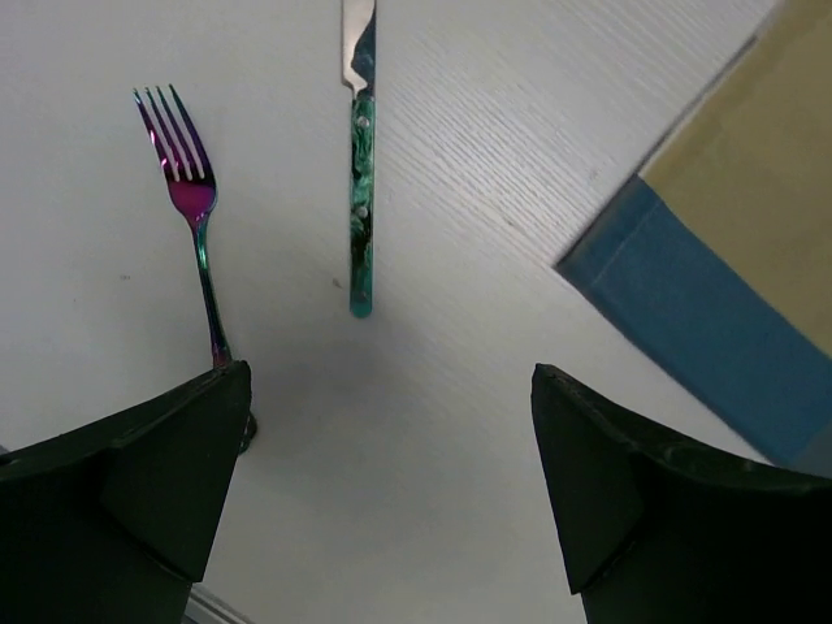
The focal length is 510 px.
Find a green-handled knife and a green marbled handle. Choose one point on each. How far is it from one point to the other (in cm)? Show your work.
Green-handled knife: pixel (356, 78), depth ≈ 27.0 cm
Green marbled handle: pixel (362, 189), depth ≈ 27.4 cm
Gap in the image plane ≈ 5.8 cm
Depth gap = 27.4 - 27.0 = 0.4 cm
Straight-line distance = sqrt(gap in the image plane^2 + depth gap^2) = sqrt(5.8^2 + 0.4^2) = 5.8 cm
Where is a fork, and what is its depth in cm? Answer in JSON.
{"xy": [186, 165], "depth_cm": 27.7}
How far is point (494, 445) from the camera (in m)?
0.305
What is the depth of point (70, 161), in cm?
27.9
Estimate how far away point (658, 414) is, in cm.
30.0
